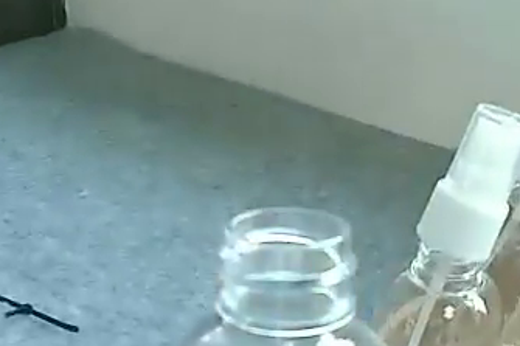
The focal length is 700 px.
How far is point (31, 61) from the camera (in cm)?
64.7
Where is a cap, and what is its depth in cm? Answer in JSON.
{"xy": [464, 214], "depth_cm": 19.5}
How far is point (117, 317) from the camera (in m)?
0.344
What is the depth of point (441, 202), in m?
0.198
